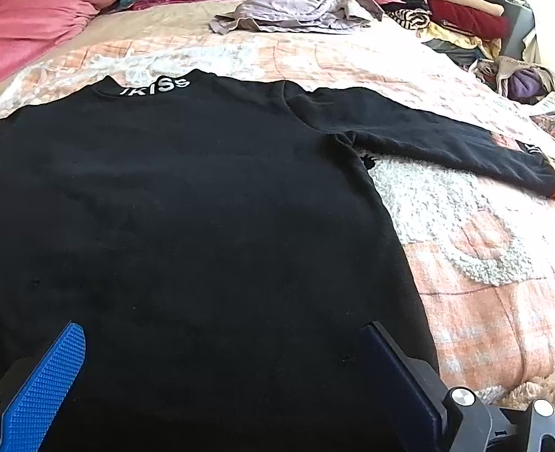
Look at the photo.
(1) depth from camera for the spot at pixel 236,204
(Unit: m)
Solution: 0.227 m or so.
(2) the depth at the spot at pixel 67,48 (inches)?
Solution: The depth is 31.3 in.
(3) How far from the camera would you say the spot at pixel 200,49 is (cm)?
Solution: It's roughly 57.5 cm from the lens.
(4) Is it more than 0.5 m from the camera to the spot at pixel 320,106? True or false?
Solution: False
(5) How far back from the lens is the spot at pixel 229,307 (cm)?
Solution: The depth is 17.4 cm.
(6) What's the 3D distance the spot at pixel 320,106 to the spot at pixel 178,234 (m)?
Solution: Roughly 0.222 m in a straight line.
